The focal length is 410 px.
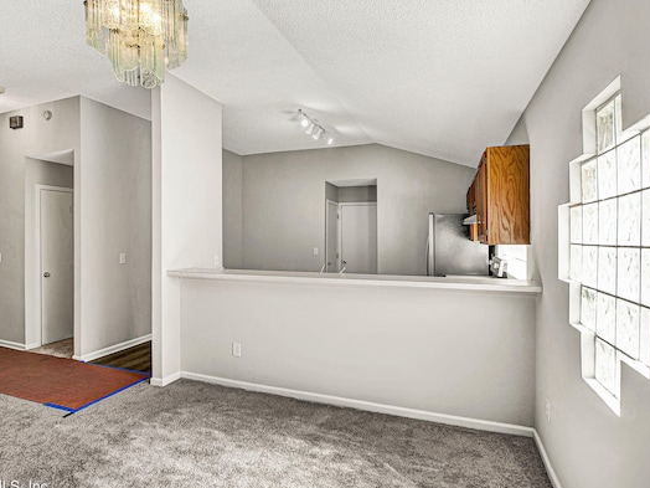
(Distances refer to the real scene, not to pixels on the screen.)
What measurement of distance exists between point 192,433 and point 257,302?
1124mm

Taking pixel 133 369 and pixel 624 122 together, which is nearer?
pixel 624 122

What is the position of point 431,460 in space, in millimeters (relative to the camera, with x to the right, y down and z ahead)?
(613, 1256, 2387)

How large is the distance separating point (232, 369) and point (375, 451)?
1533 mm

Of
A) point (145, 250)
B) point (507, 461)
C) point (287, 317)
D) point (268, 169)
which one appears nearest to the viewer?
point (507, 461)

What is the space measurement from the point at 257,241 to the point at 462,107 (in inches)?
172

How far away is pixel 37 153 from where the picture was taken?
4.44 m

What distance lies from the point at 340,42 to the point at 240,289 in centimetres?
208

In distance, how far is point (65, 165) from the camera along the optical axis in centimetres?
506

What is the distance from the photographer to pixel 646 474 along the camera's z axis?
1.18m

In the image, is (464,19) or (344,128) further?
(344,128)

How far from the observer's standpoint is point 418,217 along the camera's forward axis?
19.5 feet

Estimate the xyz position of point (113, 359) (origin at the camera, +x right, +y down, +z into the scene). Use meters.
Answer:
(-2.26, 1.23, 4.23)

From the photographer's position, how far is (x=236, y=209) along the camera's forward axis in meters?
6.68

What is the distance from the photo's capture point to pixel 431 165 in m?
5.86

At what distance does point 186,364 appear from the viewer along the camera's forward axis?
370 centimetres

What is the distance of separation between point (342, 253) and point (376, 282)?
4.17 m

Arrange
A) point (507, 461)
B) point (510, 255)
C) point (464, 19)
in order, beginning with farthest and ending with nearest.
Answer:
1. point (510, 255)
2. point (507, 461)
3. point (464, 19)

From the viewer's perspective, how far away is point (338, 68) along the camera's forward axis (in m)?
2.81

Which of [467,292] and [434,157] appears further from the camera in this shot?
[434,157]

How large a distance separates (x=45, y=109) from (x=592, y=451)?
5.46 metres

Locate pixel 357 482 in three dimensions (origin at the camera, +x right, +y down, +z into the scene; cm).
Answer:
(17, 126, 215)

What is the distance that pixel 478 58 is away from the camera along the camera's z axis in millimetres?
2243
